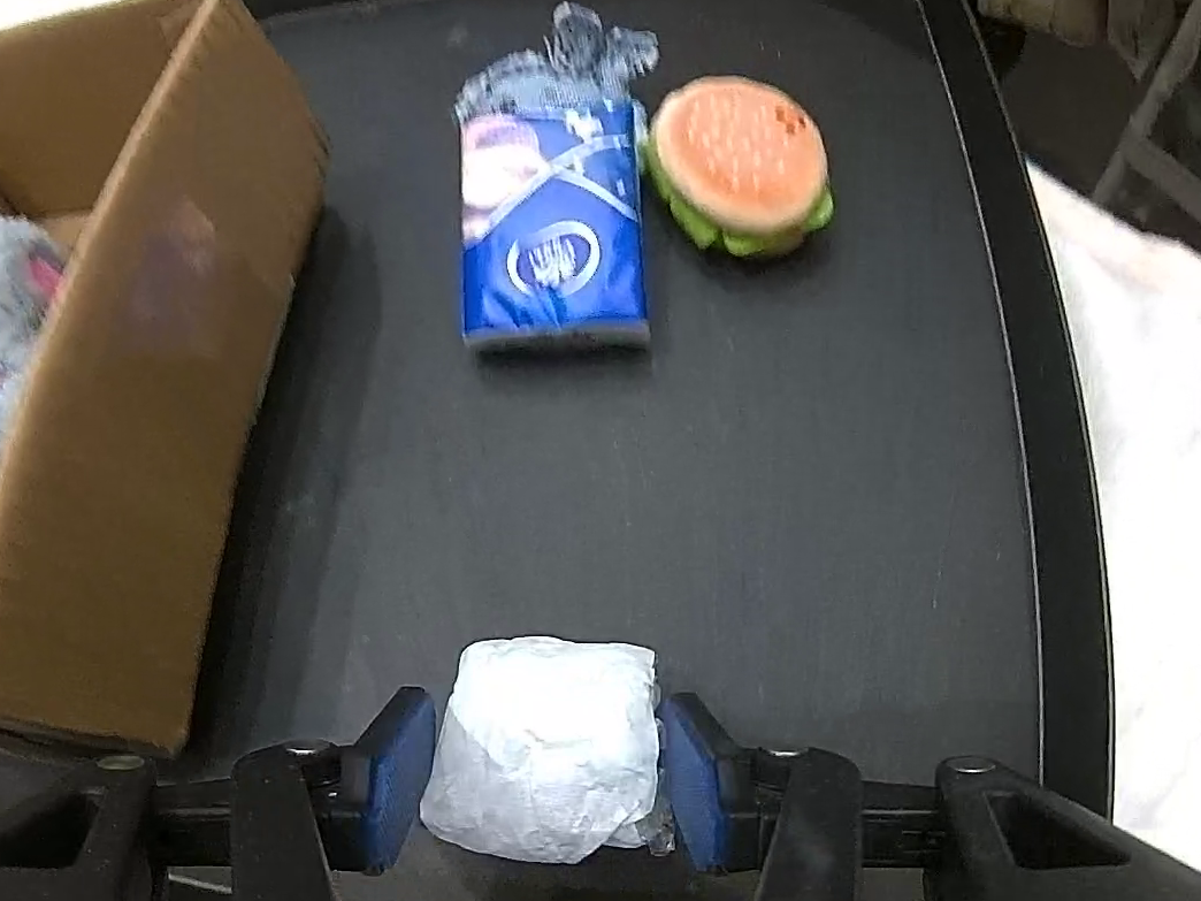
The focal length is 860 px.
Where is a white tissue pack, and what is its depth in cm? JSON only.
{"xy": [550, 745], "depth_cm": 13.1}
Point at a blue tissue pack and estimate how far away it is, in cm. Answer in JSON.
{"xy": [553, 237], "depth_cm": 22.9}
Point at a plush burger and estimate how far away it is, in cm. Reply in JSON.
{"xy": [740, 162], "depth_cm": 22.7}
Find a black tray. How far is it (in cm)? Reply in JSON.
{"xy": [756, 493], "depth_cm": 22.5}
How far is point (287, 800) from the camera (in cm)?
8.4
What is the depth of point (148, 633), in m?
0.190
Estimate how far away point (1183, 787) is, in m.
0.179
